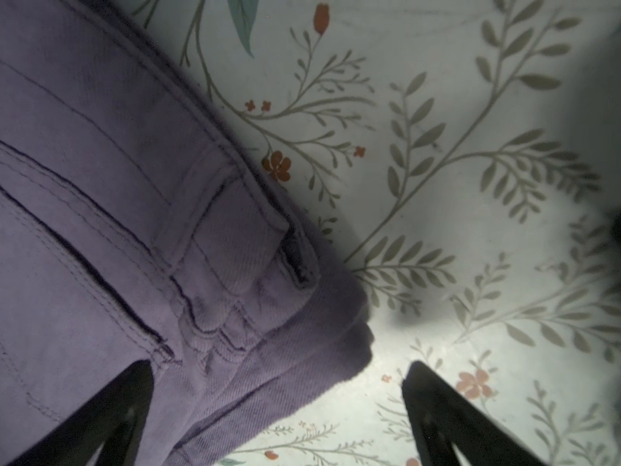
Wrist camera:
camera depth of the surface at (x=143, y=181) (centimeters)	9
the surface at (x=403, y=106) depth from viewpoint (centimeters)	9
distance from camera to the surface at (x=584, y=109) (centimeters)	9
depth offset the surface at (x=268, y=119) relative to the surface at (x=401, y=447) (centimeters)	-3
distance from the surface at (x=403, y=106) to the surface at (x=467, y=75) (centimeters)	2
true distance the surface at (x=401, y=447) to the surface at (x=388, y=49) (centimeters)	16
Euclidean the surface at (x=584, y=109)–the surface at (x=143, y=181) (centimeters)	14
